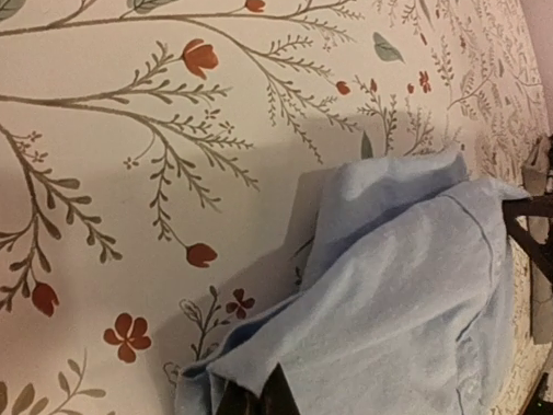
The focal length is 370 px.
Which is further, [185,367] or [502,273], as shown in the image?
[502,273]

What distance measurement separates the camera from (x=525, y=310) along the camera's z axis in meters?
0.403

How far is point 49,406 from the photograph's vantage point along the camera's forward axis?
0.313 feet

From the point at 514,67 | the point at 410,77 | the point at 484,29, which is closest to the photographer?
the point at 410,77

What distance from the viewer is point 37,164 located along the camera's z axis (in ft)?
0.320

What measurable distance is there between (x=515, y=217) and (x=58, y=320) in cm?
28.3

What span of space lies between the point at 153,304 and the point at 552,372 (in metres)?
0.900

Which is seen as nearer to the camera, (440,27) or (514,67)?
(440,27)

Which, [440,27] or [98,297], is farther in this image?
[440,27]

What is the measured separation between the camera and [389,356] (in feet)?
0.582

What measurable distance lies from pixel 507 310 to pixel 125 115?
29.4cm

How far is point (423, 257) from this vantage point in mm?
176

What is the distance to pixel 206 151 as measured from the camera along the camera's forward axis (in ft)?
0.441

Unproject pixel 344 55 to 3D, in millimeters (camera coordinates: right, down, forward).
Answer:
(37, -80, 183)

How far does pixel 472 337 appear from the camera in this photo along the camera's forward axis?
9.12 inches

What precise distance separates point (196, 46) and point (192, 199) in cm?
5.9

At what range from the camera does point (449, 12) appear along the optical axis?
0.280 meters

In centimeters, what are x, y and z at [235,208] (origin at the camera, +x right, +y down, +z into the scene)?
(-1.5, 0.0, 14.2)

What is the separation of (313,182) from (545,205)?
0.188 m

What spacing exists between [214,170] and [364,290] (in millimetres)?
80

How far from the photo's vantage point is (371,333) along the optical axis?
0.518 ft

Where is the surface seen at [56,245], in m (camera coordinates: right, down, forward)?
(-0.068, 0.013, 0.101)

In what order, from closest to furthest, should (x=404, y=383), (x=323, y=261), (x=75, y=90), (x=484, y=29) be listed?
(x=75, y=90), (x=323, y=261), (x=404, y=383), (x=484, y=29)
